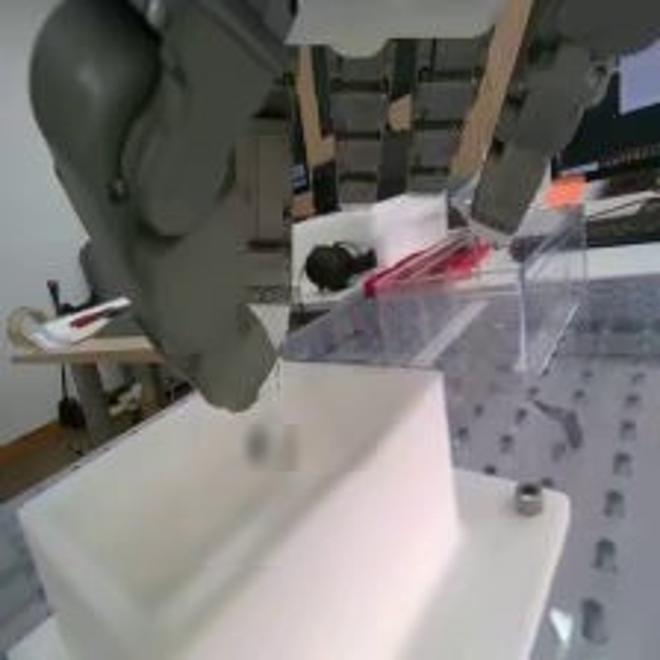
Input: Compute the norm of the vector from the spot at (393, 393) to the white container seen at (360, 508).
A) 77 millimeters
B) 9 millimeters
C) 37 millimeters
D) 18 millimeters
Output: C
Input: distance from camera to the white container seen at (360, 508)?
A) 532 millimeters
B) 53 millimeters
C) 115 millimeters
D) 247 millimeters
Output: C
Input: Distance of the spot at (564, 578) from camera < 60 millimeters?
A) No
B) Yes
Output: A
